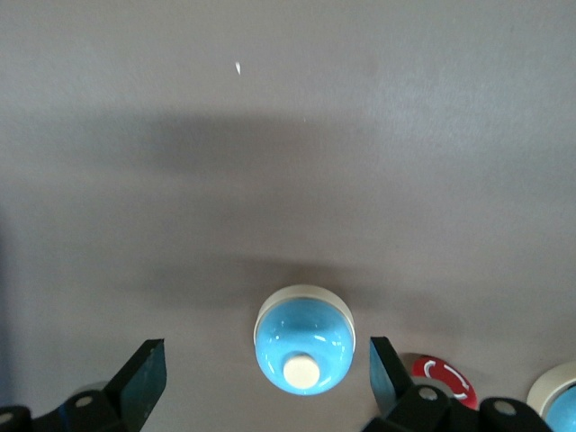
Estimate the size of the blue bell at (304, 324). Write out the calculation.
True size ≈ 6.3 cm
Edges: (304, 284), (304, 395)
Size in the image = 395 - 284 = 111 px
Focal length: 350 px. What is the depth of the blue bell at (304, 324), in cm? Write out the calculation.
Depth = focal length · true size / size in the image = 350 · 6.3 / 111 = 19.9 cm
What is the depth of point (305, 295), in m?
0.21
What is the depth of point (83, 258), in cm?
22.9
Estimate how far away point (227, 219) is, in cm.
21.4
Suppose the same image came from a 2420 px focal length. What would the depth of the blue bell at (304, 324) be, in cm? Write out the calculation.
Depth = focal length · true size / size in the image = 2420 · 6.3 / 111 = 137.4 cm
